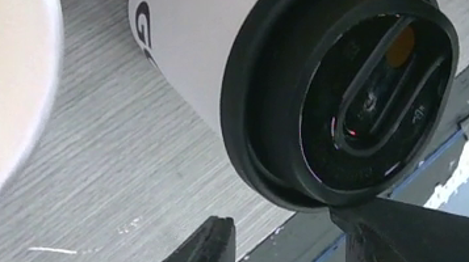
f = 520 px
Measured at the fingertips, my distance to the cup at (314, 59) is 1.9 inches.
